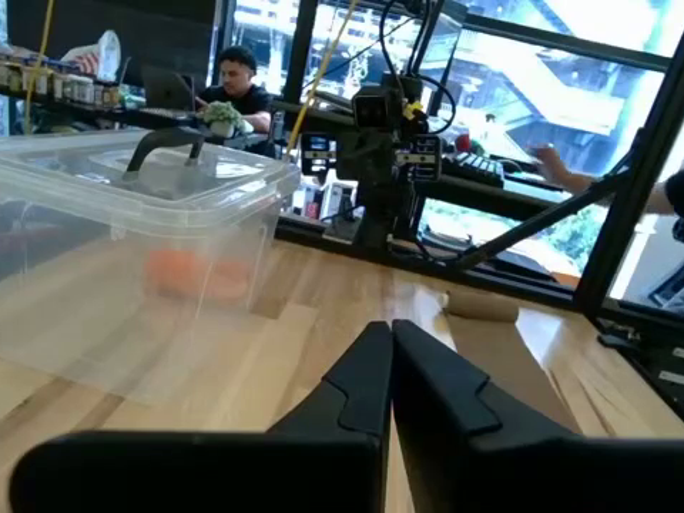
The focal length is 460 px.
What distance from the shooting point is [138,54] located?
3080mm

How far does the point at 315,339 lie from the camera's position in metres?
0.522

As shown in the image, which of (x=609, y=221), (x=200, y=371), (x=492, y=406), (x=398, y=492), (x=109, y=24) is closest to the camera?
(x=492, y=406)

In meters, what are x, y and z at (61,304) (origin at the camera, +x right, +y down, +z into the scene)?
(-0.221, 0.038, 0.357)

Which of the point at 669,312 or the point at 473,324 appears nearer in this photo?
the point at 473,324

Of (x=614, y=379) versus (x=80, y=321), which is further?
(x=614, y=379)

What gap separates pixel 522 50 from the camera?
7.555 ft

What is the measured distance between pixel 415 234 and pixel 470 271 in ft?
0.398

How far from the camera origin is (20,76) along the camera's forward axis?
78.62 inches

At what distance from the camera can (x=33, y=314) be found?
0.363m

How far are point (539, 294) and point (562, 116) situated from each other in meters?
1.929

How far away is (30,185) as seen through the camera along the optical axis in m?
0.305

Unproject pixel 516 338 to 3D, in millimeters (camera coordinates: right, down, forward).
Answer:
(245, 115, 647)

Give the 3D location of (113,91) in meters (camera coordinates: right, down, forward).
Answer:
(-0.994, -0.715, 1.981)

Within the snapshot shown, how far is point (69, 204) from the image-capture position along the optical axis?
0.303m

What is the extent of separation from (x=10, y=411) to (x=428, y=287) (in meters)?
0.583

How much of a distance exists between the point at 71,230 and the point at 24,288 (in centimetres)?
7.4

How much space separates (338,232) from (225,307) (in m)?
0.400

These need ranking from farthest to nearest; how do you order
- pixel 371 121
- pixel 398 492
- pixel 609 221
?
pixel 609 221, pixel 371 121, pixel 398 492

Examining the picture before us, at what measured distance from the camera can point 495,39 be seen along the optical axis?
2.277 meters

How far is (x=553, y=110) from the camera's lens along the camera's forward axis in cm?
238.5

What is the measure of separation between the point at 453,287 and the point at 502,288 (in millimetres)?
95

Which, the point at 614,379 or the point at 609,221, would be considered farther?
the point at 609,221
